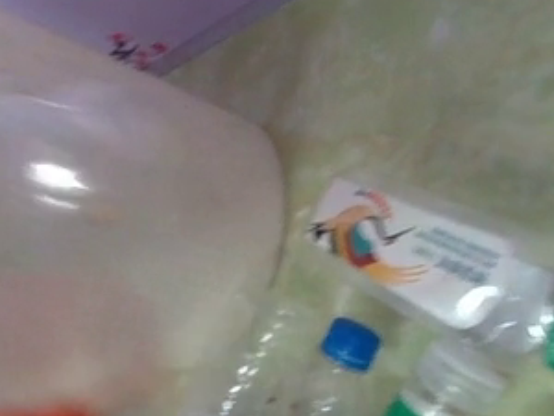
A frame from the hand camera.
From where this photo was taken, how far away is point (281, 278)?
Answer:
52.8 centimetres
What distance is point (314, 352) from the camera at?
Answer:
47.3 centimetres
Tell me which of point (108, 320) and point (338, 143) sits nearer to the lens.
Answer:
point (108, 320)
please estimate depth for point (34, 85)
Answer:
42.8 centimetres
Range to point (276, 110)?
Answer:
58.6 centimetres
Estimate the distance between the camera and point (50, 239).
Answer:
40.5 centimetres
